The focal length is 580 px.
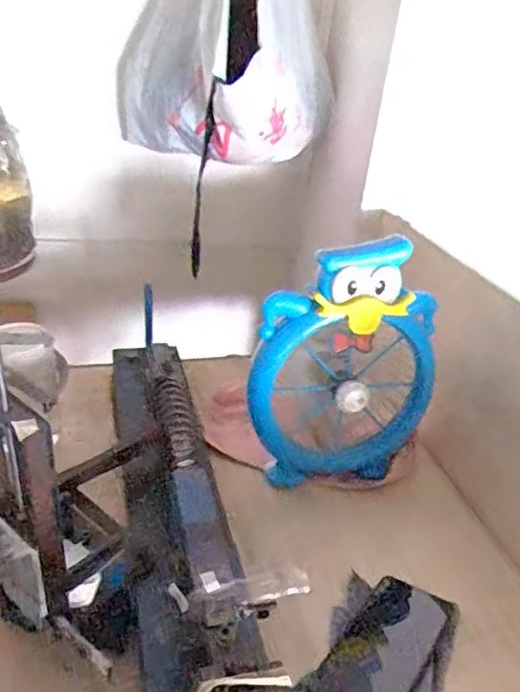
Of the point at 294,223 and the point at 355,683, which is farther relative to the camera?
the point at 294,223

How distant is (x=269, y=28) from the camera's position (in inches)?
32.05

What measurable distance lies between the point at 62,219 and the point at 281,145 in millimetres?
461

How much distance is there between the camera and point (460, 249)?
1.274m

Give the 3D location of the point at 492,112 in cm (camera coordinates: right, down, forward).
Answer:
(42.3, -42.3, 105.6)

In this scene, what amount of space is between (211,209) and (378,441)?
64.3cm

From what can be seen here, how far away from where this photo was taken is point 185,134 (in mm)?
1019

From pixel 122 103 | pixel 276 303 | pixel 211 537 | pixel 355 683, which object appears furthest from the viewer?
pixel 122 103

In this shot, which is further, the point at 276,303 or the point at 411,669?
the point at 276,303

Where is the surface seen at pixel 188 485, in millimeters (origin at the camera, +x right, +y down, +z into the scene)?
(-61, 119, 501)

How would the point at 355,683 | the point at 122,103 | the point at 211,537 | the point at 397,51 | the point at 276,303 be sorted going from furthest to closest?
1. the point at 122,103
2. the point at 397,51
3. the point at 276,303
4. the point at 355,683
5. the point at 211,537

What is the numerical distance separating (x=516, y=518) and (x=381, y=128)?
1.927ft

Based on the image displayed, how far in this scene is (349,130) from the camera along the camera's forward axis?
1.092m

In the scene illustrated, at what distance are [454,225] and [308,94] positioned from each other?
1.481ft

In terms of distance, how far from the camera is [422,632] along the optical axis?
546 millimetres

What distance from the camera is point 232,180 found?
1113 mm

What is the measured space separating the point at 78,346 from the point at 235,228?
0.443 meters

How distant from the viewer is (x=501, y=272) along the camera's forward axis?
1.339 meters

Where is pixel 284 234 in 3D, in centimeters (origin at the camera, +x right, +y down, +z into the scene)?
(5.7, -25.5, 133.2)

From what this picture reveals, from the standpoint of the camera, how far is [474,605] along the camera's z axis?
643 mm

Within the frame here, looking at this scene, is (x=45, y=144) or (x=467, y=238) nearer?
(x=45, y=144)

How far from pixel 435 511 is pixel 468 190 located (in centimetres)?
72.0

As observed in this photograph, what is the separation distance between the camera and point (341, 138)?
1.105 metres
